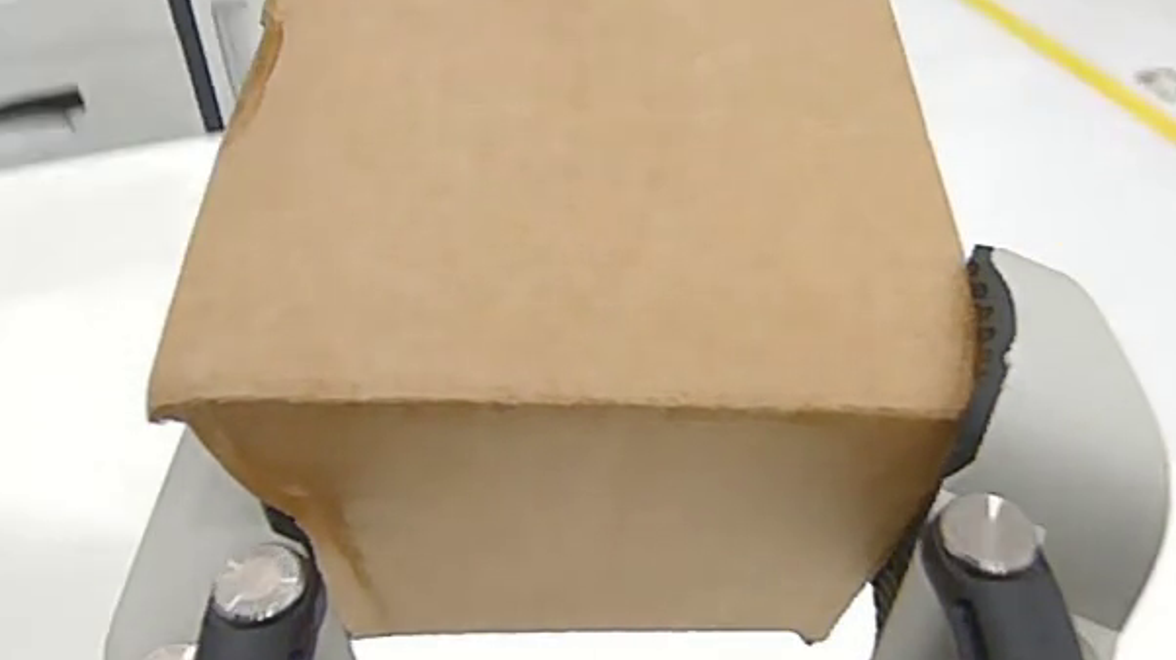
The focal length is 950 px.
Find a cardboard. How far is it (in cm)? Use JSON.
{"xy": [575, 299], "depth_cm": 9.5}
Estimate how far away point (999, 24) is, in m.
2.416
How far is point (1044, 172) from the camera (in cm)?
189.6
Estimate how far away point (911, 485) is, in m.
0.101
